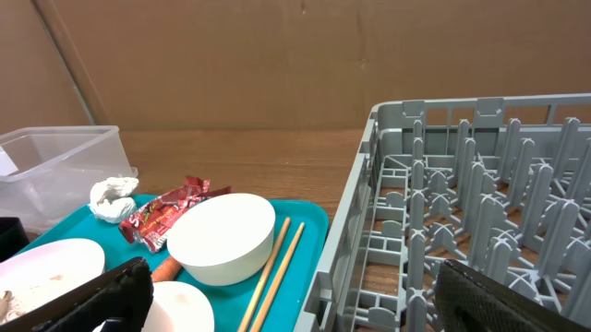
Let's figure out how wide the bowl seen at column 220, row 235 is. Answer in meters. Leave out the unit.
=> 0.112
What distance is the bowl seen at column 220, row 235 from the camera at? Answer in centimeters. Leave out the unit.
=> 33.3
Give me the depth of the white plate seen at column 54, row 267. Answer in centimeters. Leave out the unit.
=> 37.3
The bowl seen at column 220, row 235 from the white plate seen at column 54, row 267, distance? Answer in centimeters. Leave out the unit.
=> 22.9
